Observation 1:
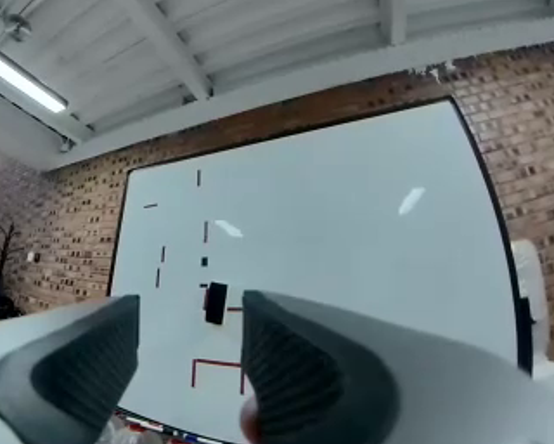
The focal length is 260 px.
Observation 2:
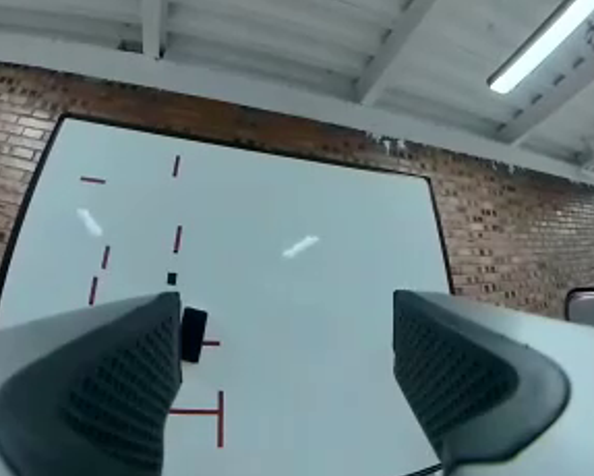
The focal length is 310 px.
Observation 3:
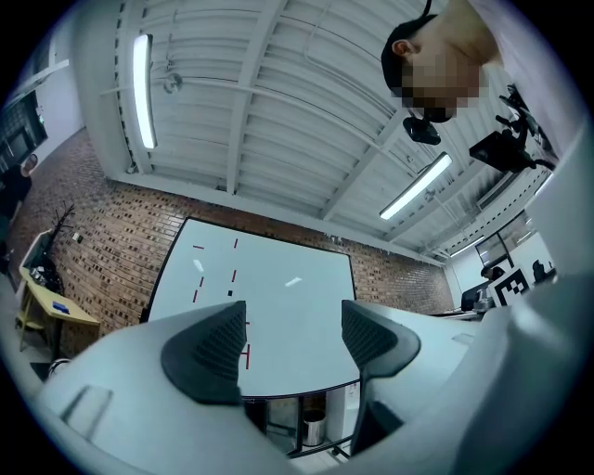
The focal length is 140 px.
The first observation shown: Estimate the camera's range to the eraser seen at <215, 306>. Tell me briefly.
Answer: It's about 2.3 ft away.
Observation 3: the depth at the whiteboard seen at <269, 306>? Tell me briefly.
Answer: It's roughly 2.2 ft from the lens.
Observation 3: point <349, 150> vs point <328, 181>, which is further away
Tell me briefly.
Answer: The farther one is point <328, 181>.
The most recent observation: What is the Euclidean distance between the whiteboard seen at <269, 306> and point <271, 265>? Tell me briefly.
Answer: They're about 0.8 ft apart.
